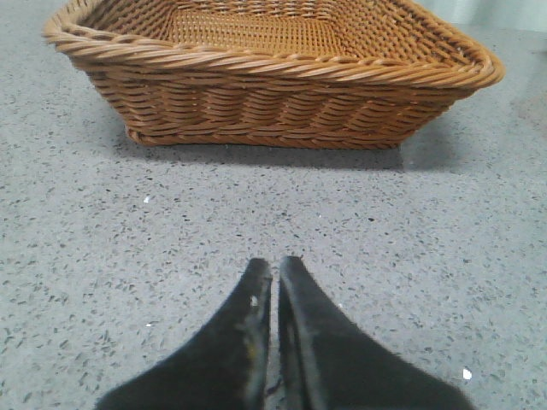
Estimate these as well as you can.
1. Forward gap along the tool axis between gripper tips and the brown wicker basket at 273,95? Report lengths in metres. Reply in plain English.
The remaining forward travel before the fingers are even with the brown wicker basket at 273,95 is 0.121 m.
